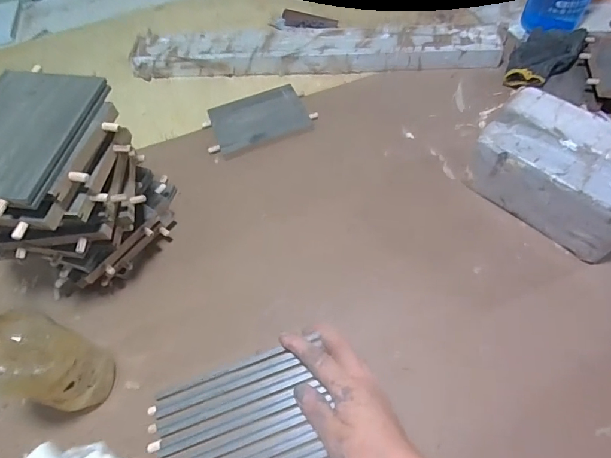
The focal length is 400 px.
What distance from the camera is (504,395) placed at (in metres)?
0.433

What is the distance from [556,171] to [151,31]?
76.2cm

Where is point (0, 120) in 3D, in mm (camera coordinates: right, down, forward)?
(-291, -104, 397)

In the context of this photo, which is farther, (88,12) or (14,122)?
(88,12)

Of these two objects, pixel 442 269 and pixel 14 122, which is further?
pixel 442 269

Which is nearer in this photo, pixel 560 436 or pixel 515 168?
pixel 560 436

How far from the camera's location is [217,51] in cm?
75.2

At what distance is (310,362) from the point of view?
0.346m

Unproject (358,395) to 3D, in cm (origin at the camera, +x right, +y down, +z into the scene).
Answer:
(4.2, 13.2, 32.0)

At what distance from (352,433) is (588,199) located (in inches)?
14.30

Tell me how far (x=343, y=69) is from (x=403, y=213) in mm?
323

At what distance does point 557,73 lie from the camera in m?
0.659

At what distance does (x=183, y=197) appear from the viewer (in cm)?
62.5

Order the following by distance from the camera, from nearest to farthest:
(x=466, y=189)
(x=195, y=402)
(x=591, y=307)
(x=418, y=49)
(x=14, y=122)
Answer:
(x=195, y=402) < (x=14, y=122) < (x=591, y=307) < (x=466, y=189) < (x=418, y=49)

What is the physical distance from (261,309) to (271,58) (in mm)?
464

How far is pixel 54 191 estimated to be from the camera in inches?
14.65

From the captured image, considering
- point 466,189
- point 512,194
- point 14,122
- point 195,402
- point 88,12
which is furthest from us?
point 88,12

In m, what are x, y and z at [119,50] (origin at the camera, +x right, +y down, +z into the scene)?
(-0.369, -0.355, 0.818)

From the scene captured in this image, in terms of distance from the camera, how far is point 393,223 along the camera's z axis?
56.0 centimetres

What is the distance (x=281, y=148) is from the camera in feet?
2.114

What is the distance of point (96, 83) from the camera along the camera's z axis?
421mm

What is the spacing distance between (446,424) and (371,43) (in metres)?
0.611

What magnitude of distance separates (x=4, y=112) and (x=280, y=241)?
1.084 feet
